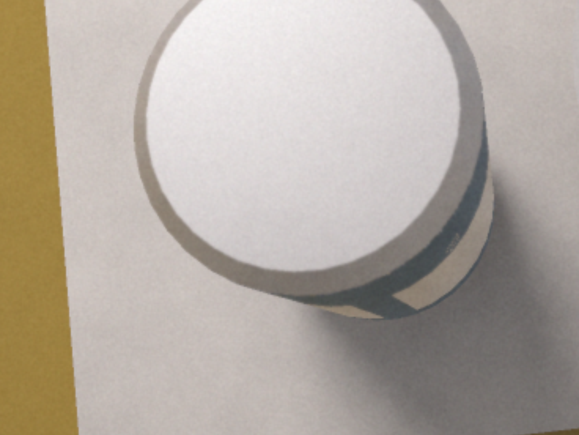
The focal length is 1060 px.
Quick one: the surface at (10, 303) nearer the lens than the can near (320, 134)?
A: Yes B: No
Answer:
B: No
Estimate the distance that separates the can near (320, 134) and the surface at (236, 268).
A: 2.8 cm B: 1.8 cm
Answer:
A: 2.8 cm
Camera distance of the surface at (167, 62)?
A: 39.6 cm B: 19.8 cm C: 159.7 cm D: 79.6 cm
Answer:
B: 19.8 cm
